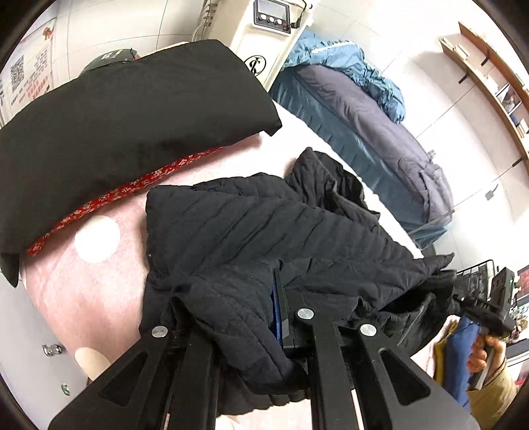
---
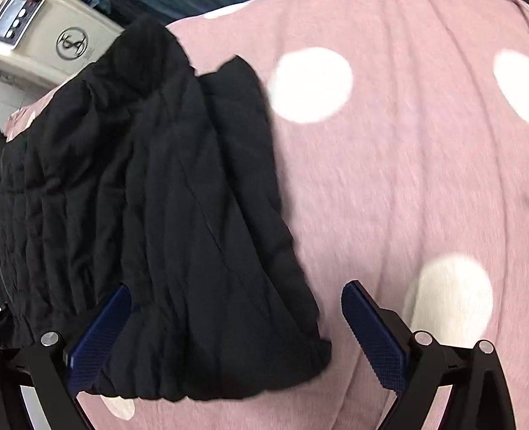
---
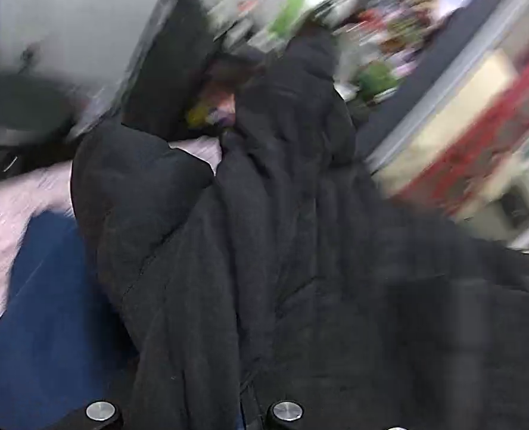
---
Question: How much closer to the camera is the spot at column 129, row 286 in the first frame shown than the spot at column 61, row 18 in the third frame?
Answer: 684 mm

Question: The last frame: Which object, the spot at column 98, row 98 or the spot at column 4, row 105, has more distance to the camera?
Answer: the spot at column 98, row 98

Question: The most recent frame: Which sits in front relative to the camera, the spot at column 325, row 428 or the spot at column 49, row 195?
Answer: the spot at column 325, row 428

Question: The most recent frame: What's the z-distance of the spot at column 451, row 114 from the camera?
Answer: approximately 1628 mm

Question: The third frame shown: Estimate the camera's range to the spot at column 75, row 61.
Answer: approximately 1030 mm

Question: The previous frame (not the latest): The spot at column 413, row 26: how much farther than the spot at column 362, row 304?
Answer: approximately 49 mm

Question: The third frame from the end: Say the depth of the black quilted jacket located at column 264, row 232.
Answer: approximately 225 mm

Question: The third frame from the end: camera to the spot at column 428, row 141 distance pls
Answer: approximately 1086 mm

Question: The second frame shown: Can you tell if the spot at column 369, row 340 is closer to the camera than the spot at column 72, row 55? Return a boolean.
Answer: true

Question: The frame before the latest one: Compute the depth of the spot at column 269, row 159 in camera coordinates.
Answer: approximately 172 mm

